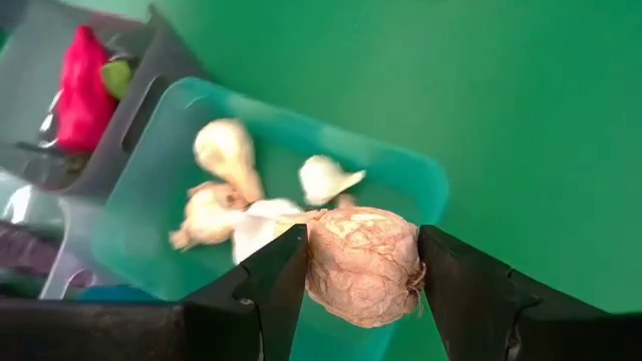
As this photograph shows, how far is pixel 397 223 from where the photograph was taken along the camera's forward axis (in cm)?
9.8

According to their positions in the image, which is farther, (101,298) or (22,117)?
(22,117)

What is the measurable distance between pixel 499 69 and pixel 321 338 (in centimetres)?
22.2

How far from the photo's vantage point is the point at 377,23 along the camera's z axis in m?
0.256

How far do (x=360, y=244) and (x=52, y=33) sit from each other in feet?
1.412

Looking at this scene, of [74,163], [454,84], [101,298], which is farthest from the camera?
[74,163]

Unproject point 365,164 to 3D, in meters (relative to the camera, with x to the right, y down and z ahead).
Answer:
(0.029, -0.014, 0.223)

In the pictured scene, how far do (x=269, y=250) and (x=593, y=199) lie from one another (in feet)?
0.696

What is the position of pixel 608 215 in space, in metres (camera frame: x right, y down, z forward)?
(0.171, 0.018, 0.193)

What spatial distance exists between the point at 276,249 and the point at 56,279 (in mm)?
180

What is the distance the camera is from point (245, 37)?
282 millimetres

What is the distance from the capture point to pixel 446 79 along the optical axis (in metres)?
0.233

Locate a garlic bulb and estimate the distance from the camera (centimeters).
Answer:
(361, 263), 9.2 centimeters

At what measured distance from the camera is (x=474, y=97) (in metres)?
0.226

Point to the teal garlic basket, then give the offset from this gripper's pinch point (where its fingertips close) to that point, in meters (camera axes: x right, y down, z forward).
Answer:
(420, 181), offset (0.055, -0.022, 0.109)

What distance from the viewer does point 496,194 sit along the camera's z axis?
210mm

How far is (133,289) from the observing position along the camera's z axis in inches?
8.28

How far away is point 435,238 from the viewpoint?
0.089m

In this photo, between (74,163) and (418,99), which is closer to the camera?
(418,99)
